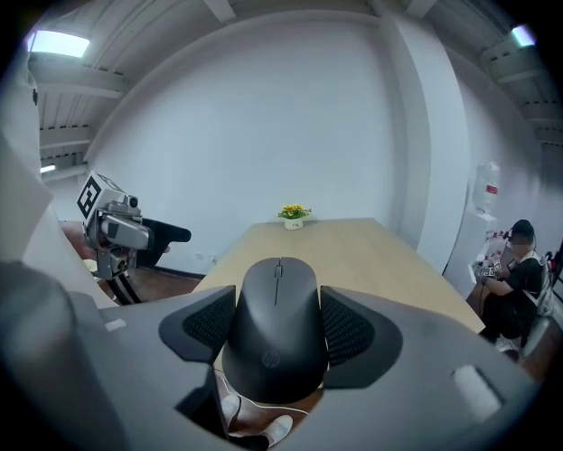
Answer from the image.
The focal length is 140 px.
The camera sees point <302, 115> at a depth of 797mm.
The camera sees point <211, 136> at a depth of 926mm.
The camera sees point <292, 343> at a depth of 67mm.
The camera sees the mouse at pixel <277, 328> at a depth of 72mm.
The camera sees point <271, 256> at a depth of 662mm.
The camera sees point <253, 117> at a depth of 843mm.
